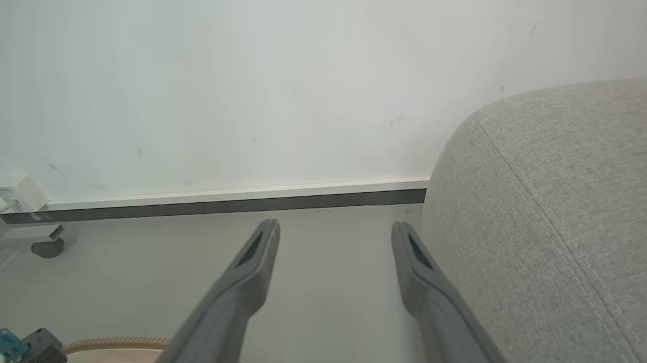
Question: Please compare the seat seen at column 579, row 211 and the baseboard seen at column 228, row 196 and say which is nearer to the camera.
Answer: the seat

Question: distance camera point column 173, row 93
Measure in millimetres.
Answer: 583 millimetres

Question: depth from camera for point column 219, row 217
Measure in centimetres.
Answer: 74.4 centimetres

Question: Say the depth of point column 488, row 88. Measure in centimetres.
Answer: 50.4 centimetres

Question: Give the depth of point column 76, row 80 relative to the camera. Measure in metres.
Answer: 0.591 metres

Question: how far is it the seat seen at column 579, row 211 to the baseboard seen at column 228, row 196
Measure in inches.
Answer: 26.5 inches

